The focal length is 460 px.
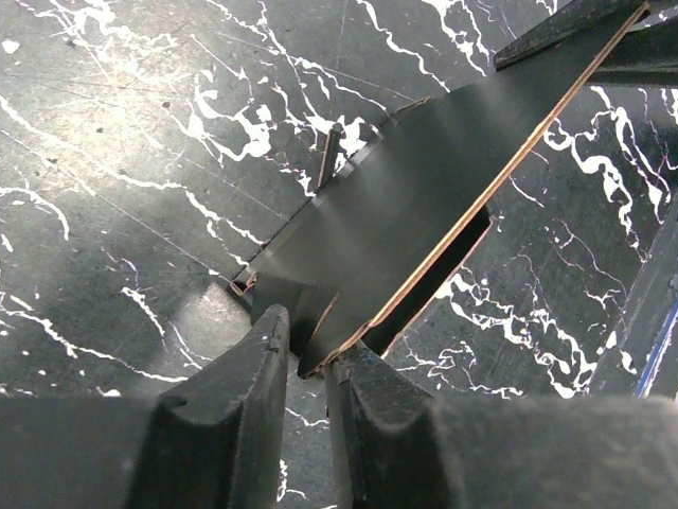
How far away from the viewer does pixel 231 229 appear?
21.5 centimetres

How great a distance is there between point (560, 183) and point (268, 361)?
29.7 cm

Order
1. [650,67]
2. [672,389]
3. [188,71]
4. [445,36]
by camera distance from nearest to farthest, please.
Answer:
[650,67] < [188,71] < [445,36] < [672,389]

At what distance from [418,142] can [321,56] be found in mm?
87

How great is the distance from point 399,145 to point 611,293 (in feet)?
0.887

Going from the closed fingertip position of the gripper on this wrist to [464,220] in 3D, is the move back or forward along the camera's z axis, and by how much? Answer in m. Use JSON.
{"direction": "back", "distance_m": 0.040}

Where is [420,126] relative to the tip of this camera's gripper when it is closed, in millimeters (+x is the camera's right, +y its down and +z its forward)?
(44, -72, 42)

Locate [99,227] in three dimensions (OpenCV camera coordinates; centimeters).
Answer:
(-10.1, -1.1, 18.6)

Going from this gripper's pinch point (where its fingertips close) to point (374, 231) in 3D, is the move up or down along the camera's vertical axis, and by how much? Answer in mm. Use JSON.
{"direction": "up", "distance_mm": 26}

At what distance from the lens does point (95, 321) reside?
188 mm

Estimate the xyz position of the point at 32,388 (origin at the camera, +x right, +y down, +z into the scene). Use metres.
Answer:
(-0.126, 0.055, 0.179)

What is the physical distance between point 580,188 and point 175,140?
28.3 centimetres

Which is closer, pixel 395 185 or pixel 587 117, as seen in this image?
pixel 395 185

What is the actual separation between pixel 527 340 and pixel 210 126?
25.2cm

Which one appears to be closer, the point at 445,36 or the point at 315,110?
the point at 315,110

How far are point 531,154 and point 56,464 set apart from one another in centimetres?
32.8

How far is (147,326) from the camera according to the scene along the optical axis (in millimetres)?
199

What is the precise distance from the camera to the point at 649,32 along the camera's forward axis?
0.461ft

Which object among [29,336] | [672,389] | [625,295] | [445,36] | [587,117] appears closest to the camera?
[29,336]

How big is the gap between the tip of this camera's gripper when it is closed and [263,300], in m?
0.039

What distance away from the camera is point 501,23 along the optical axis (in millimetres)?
288

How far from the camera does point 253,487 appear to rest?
0.062 meters

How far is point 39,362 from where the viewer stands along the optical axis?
179 mm

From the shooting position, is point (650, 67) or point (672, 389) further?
point (672, 389)

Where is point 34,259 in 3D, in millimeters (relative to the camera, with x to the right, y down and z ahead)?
(-122, 2, 176)

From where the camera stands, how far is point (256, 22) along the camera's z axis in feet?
0.697

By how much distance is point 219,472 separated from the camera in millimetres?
51
